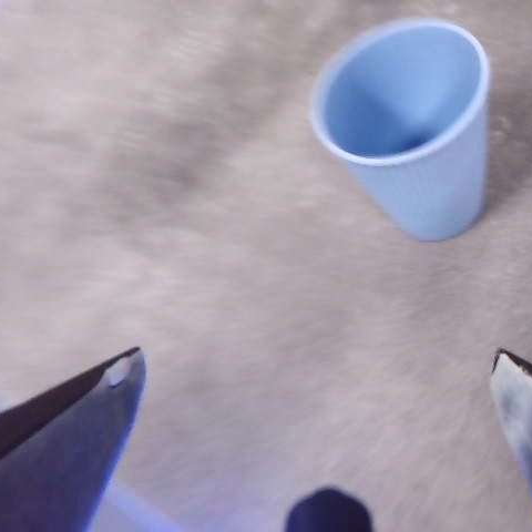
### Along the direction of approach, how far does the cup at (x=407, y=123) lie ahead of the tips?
about 7.6in

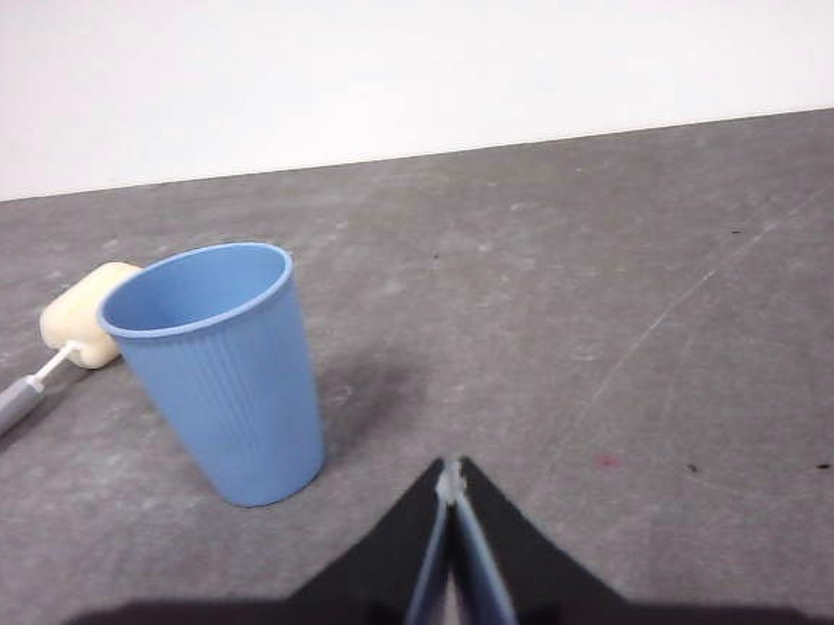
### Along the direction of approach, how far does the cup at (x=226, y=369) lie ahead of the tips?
about 5.0in

